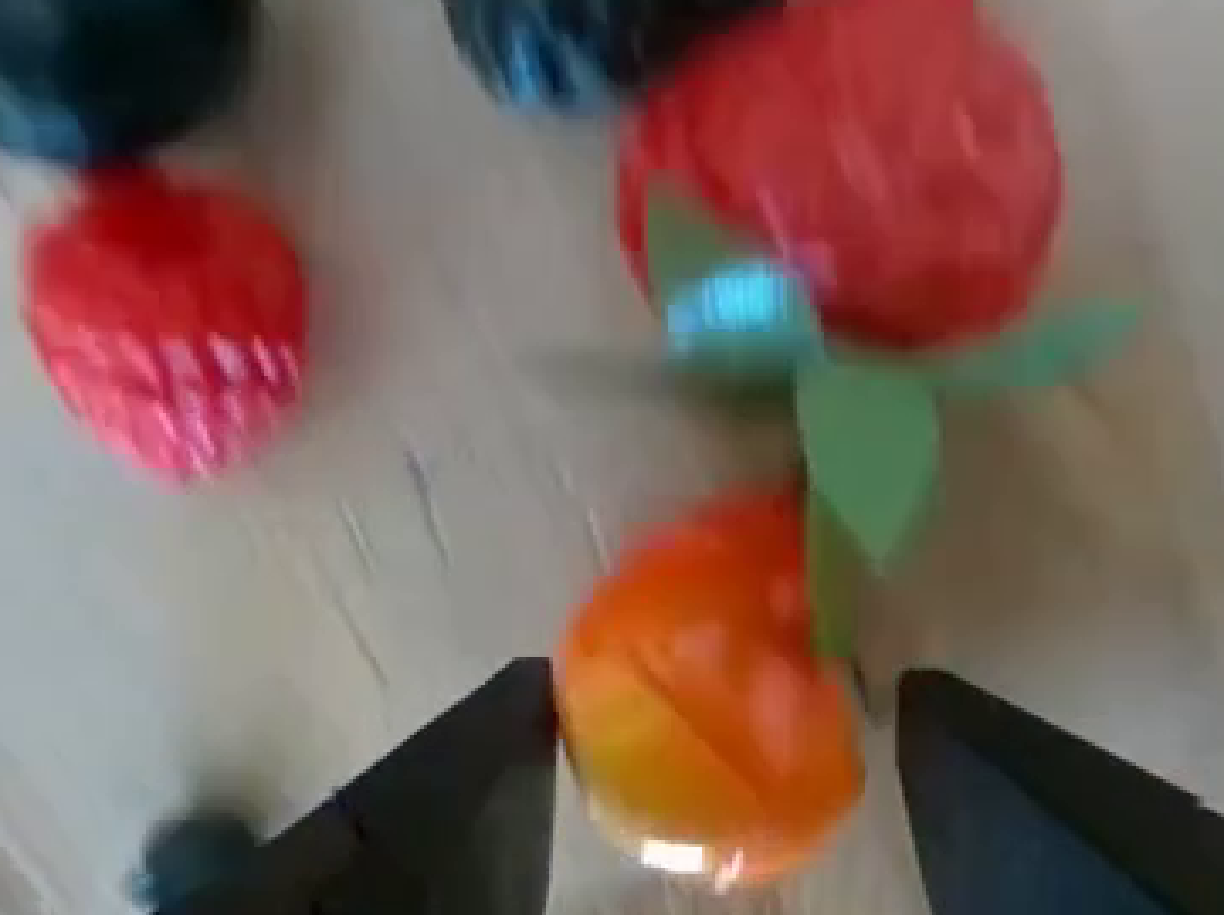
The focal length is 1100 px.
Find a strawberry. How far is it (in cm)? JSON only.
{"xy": [842, 150], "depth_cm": 7.2}
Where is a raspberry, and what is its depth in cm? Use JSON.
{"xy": [164, 316], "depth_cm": 8.7}
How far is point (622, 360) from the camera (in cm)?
10.2
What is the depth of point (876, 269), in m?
0.074
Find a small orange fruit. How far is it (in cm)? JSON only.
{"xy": [706, 713], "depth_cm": 9.0}
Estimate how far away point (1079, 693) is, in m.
0.109
